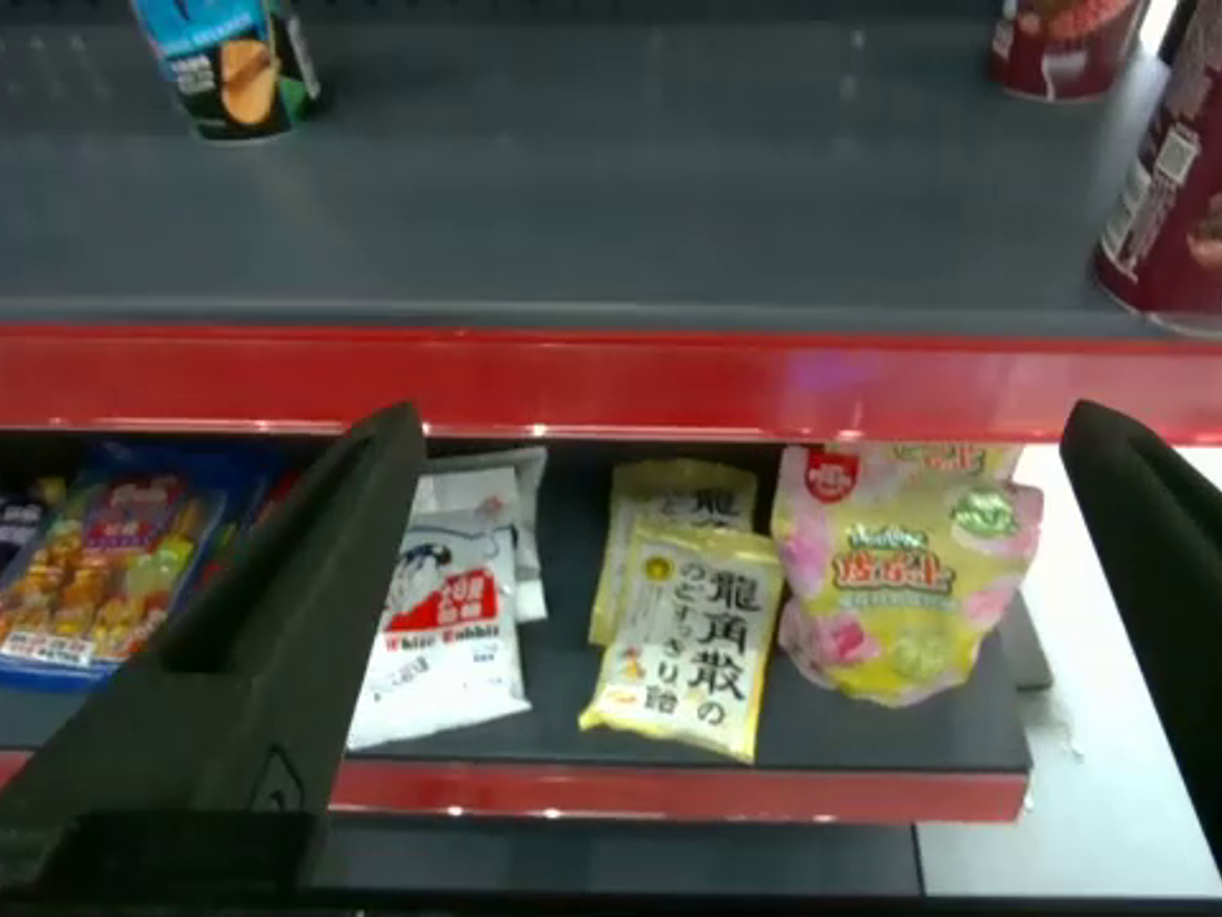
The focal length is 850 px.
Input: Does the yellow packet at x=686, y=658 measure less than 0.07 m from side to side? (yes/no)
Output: no
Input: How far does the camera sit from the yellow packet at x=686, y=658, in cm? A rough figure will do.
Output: 64
